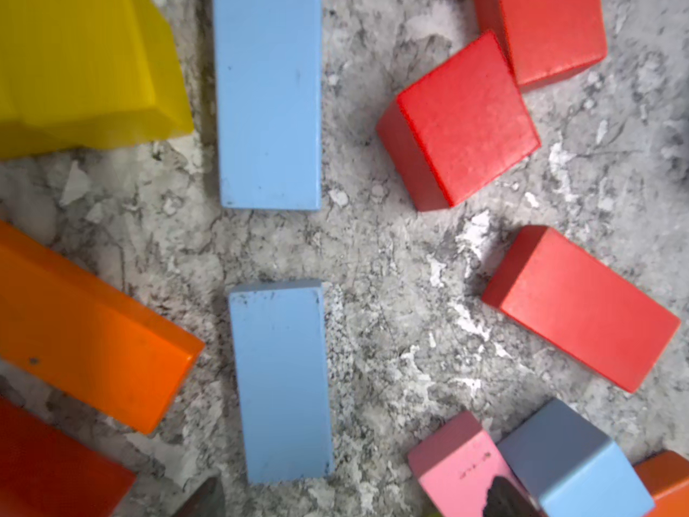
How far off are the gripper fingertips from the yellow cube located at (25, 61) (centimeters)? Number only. 11.9
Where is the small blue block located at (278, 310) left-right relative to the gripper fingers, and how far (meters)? 0.021 to the left
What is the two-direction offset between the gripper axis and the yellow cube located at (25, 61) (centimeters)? 6.9 to the left / 9.3 up
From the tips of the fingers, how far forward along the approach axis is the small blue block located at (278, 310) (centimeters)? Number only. 3.0
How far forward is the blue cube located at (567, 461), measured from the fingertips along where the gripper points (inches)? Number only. 0.6
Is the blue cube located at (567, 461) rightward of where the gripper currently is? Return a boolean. True
